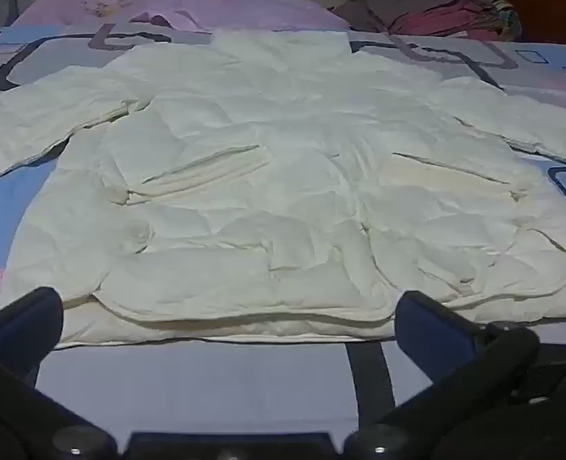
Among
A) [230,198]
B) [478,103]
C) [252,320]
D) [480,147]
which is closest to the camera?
[252,320]

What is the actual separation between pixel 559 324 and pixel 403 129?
0.895ft

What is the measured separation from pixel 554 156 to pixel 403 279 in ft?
1.259

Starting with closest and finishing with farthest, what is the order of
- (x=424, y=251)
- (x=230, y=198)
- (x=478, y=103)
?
(x=424, y=251), (x=230, y=198), (x=478, y=103)

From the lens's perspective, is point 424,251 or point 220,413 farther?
point 424,251

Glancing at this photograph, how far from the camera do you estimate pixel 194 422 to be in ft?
0.923

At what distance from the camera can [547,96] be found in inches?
30.65

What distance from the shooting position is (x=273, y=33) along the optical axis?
771 mm

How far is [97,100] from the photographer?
54.8cm

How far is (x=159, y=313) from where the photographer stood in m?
0.314

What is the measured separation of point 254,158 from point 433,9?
1.474 meters

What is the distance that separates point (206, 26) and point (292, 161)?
0.635 metres

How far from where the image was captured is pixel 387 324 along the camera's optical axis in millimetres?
340

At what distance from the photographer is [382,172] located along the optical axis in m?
0.490

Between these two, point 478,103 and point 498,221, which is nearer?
point 498,221

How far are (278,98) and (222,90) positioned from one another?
75 millimetres

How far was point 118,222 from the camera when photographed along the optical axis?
381mm

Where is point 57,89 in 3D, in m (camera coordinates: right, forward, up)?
(-0.282, 0.575, 0.172)

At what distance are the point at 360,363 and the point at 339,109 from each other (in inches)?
14.30

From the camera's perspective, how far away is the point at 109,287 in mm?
325

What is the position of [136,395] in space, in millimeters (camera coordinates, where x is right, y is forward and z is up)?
(-86, 289, -103)

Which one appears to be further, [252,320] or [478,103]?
[478,103]

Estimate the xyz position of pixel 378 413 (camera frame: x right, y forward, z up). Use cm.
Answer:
(6.1, 30.0, -11.5)
